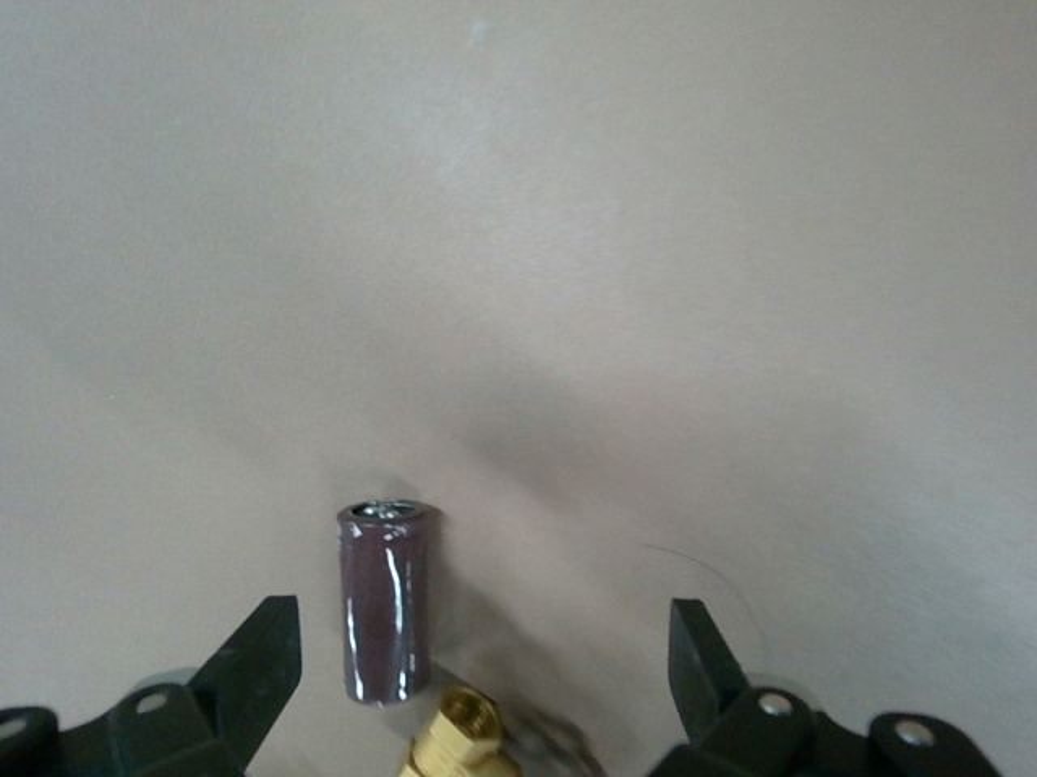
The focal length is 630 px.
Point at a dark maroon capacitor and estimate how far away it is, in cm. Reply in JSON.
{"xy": [386, 602], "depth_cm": 19.9}
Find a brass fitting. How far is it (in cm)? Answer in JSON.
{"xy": [462, 729], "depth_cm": 20.3}
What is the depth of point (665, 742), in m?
0.21
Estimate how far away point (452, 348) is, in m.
0.21
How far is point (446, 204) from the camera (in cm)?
21.0
